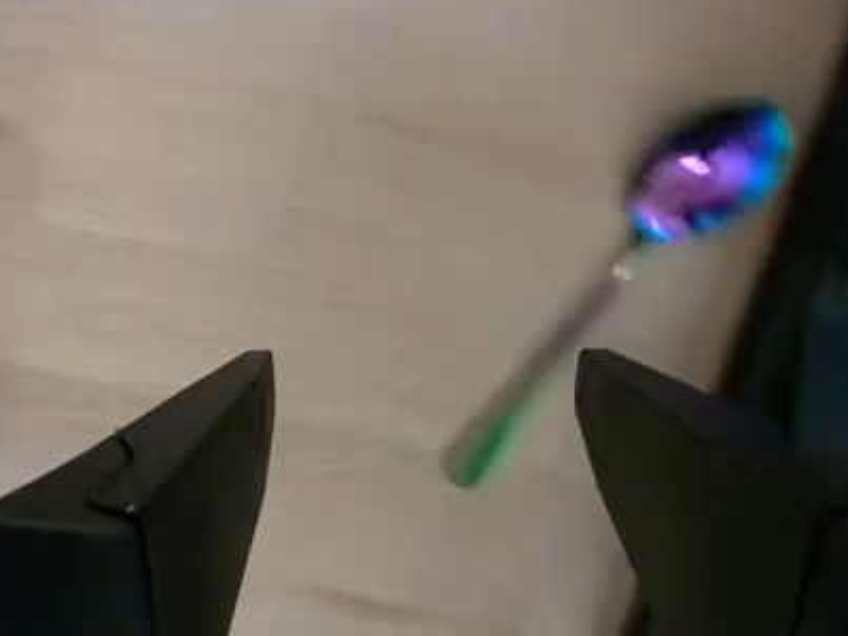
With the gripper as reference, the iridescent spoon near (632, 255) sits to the right.
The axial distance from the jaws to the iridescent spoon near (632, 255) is 8.0 cm.
